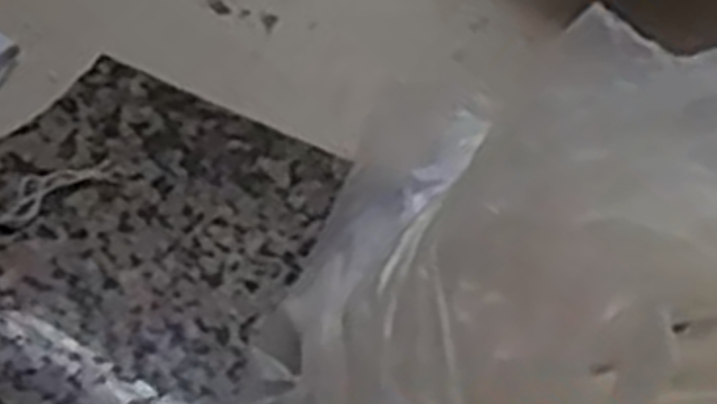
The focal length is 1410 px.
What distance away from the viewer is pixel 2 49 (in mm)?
775

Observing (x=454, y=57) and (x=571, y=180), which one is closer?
(x=571, y=180)

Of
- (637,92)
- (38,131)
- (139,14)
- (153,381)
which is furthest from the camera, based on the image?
(139,14)

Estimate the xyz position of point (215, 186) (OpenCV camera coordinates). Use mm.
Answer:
(-74, -8, 724)

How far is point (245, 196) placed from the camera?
2.377 feet

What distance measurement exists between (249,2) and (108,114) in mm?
136

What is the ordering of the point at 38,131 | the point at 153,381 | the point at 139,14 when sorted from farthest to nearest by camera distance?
the point at 139,14
the point at 38,131
the point at 153,381

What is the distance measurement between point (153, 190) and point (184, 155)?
0.027 meters

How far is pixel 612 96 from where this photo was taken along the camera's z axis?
532 millimetres

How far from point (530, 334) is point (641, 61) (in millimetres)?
111

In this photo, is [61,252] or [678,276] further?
[61,252]

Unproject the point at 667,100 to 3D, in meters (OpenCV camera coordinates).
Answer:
(0.114, -0.038, 0.535)

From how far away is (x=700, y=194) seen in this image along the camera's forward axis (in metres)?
0.554

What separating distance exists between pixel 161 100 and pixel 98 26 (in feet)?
0.261

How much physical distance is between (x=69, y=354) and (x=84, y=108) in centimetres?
16.3

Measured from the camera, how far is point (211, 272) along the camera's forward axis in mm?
686

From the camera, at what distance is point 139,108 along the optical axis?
2.463 ft

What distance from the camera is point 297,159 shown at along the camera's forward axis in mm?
745

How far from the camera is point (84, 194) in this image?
70.8 cm

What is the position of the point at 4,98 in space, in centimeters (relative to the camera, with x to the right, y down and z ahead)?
(-19.2, -5.7, 75.5)

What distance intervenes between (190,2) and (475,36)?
17.1 cm

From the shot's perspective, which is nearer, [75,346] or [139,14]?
[75,346]

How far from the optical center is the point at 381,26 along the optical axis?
0.847m
